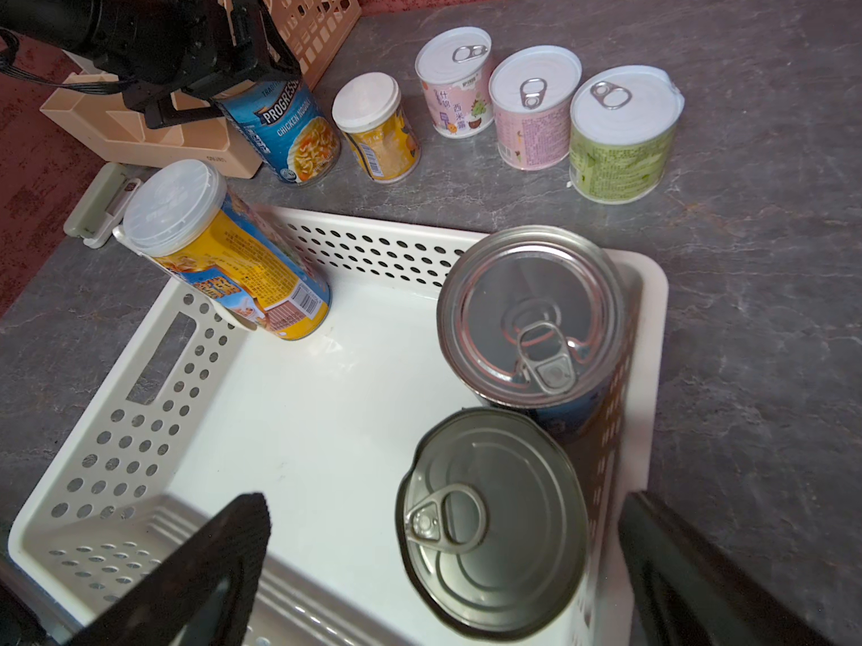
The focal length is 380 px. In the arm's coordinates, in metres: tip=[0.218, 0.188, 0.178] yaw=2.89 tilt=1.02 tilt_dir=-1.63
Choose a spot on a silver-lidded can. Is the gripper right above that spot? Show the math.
Silver-lidded can: pixel (491, 522)
Spot straight below the gripper: (486, 524)
Error right in the image ≈ 0.002 m
Error up in the image ≈ 0.001 m
Image right, in the arm's axes = (cos(yaw), sin(yaw)) = (cos(2.89), sin(2.89)) = (-0.969, 0.249)
Image up, in the arm's axes = (-sin(yaw), cos(yaw)) = (-0.249, -0.969)
Move = error right * image right + error up * image up = 0.002 * (-0.969, 0.249) + 0.001 * (-0.249, -0.969) = (-0.002, 0.000) m
Goal = tip + move = (0.218, 0.188) + (-0.002, 0.000) = (0.216, 0.188) m
Distance to move = sqrt((-0.002)^2 + 0.000^2) = 0.002 m
Lined up (within 0.02 m)? 0.002 < 0.02, so yes
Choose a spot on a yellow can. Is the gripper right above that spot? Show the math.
Yellow can: pixel (366, 111)
Spot straight below the gripper: (486, 524)
Error right in the image ≈ -0.097 m
Error up in the image ≈ 0.304 m
Image right, in the arm's axes = (cos(yaw), sin(yaw)) = (cos(2.89), sin(2.89)) = (-0.969, 0.249)
Image up, in the arm's axes = (-sin(yaw), cos(yaw)) = (-0.249, -0.969)
Move = error right * image right + error up * image up = -0.097 * (-0.969, 0.249) + 0.304 * (-0.249, -0.969) = (0.018, -0.319) m
Goal = tip + move = (0.218, 0.188) + (0.018, -0.319) = (0.236, -0.131) m
Distance to move = sqrt(0.018^2 + (-0.319)^2) = 0.320 m
Lined up (within 0.02 m)? 0.320 >= 0.02, so no
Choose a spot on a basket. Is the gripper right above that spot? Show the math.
Basket: pixel (223, 411)
Spot straight below the gripper: (486, 524)
Error right in the image ≈ -0.243 m
Error up in the image ≈ 0.082 m
Image right, in the arm's axes = (cos(yaw), sin(yaw)) = (cos(2.89), sin(2.89)) = (-0.969, 0.249)
Image up, in the arm's axes = (-sin(yaw), cos(yaw)) = (-0.249, -0.969)
Move = error right * image right + error up * image up = -0.243 * (-0.969, 0.249) + 0.082 * (-0.249, -0.969) = (0.215, -0.140) m
Goal = tip + move = (0.218, 0.188) + (0.215, -0.140) = (0.433, 0.048) m
Distance to move = sqrt(0.215^2 + (-0.140)^2) = 0.257 m
Lined up (within 0.02 m)? 0.257 >= 0.02, so no
